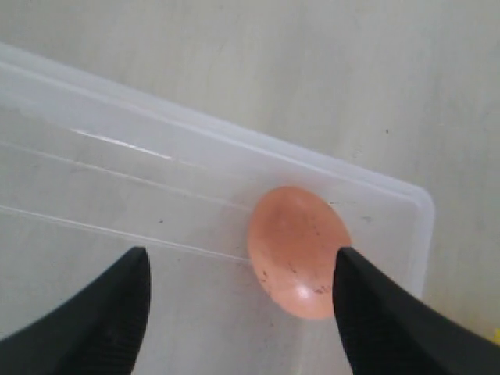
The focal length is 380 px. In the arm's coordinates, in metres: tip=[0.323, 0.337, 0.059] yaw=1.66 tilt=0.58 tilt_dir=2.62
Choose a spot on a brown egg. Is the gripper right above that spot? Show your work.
Brown egg: pixel (298, 234)
Where the gripper would land: (194, 252)
Gap right in the image ~ 0.032 m
Gap up in the image ~ 0.010 m
Image right, in the arm's axes = (cos(yaw), sin(yaw)) = (cos(1.66), sin(1.66)) = (-0.089, 0.996)
Image up, in the arm's axes = (-sin(yaw), cos(yaw)) = (-0.996, -0.089)
Move = gap right * image right + gap up * image up = 0.032 * (-0.089, 0.996) + 0.010 * (-0.996, -0.089) = (-0.013, 0.031) m
New position = tip + move = (0.323, 0.337) + (-0.013, 0.031) = (0.310, 0.368) m
Distance to move = sqrt((-0.013)**2 + 0.031**2) = 0.034 m
Lined up (within 0.02 m)? 0.034 >= 0.02, so no
